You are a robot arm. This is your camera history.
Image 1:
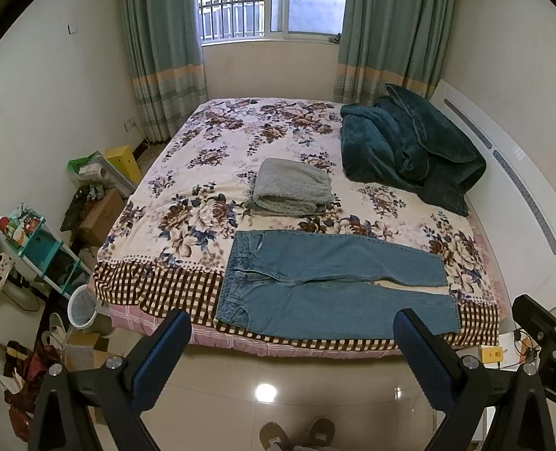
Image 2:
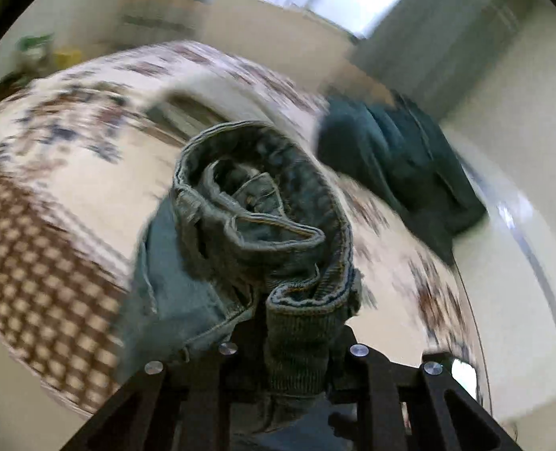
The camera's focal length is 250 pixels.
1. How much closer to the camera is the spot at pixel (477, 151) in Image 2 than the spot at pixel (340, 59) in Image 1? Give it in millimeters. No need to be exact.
564mm
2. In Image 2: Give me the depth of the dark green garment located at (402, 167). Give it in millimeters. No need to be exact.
712mm
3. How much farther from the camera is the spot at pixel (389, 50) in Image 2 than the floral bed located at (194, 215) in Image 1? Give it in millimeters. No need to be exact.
257mm
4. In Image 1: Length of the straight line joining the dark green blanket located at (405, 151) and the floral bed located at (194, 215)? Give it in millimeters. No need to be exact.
1052mm
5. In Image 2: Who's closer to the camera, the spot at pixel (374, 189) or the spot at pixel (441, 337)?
the spot at pixel (441, 337)
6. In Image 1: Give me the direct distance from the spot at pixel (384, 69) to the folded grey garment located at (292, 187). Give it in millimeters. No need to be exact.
1536mm
